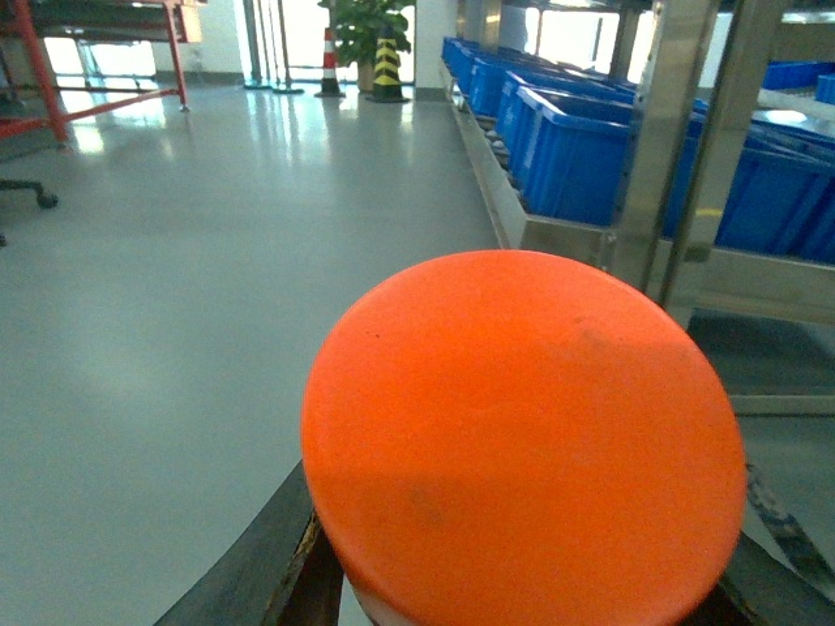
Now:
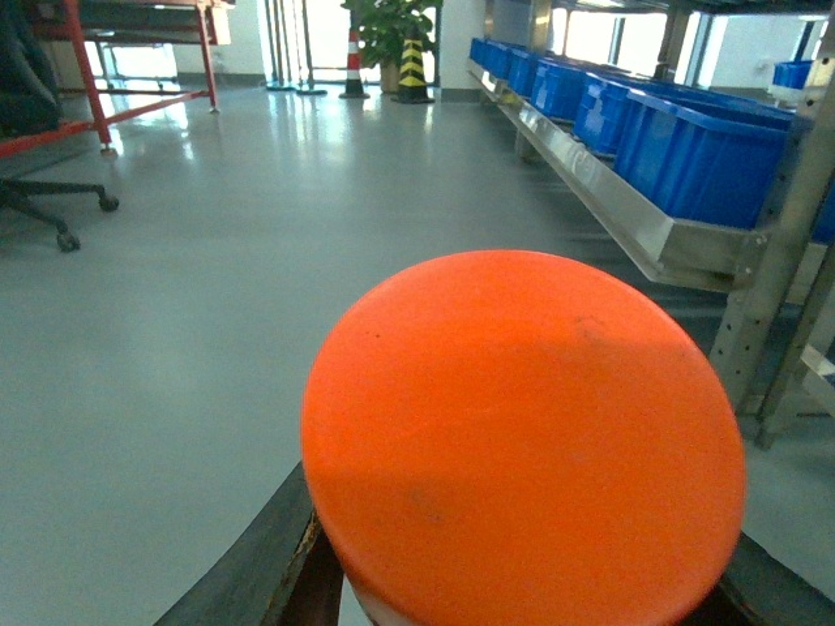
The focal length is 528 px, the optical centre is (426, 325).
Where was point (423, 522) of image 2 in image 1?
moved
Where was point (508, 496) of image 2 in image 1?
moved
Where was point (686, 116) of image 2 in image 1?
[546, 113]
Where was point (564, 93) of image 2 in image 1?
[490, 91]
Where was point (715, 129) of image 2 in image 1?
[566, 126]
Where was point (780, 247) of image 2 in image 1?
[629, 244]
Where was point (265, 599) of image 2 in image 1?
on the gripper
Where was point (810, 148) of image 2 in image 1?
[643, 144]
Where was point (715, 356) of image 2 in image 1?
hidden
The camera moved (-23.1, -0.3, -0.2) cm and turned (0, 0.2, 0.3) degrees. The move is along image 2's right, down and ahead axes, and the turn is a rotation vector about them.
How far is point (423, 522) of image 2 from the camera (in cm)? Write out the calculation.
In image 1: it moved, so can't triangulate
Estimated depth ≈ 6.3 cm
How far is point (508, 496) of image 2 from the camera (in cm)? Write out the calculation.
In image 1: it moved, so can't triangulate
Estimated depth ≈ 6.4 cm
